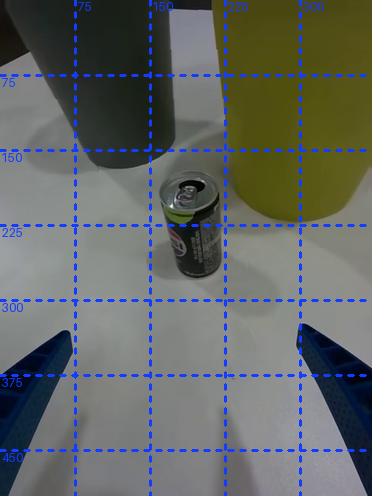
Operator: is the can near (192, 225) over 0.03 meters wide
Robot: yes
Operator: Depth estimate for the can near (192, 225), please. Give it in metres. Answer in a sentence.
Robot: As far as I can tell, the can near (192, 225) is 0.262 meters from the camera.
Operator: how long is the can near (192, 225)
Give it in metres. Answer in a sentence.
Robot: The longest visible dimension of the can near (192, 225) is 0.110 meters.
